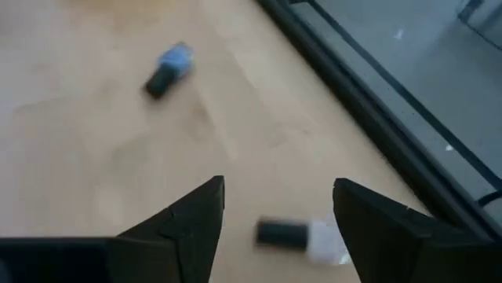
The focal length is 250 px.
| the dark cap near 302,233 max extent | 3 cm |
